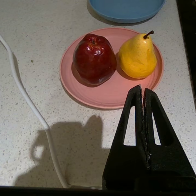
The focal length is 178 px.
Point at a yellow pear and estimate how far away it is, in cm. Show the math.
Location: (138, 55)
Opposite edges: (134, 36), (140, 78)
Span in the image = √((140 - 134)² + (78 - 36)²) = 42 px
Real span ≈ 7.2 cm
Distance from the camera = focal length × real span / span in the image = 178 × 7.2 / 42 = 30.5 cm
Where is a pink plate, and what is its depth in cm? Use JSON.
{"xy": [109, 95], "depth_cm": 31.6}
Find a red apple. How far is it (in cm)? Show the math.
Location: (94, 58)
Opposite edges: (82, 39), (106, 80)
Span in the image = √((106 - 82)² + (80 - 39)²) = 48 px
Real span ≈ 7.4 cm
Distance from the camera = focal length × real span / span in the image = 178 × 7.4 / 48 = 27.4 cm
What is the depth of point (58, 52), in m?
0.370
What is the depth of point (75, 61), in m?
0.278
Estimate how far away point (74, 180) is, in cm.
25.3
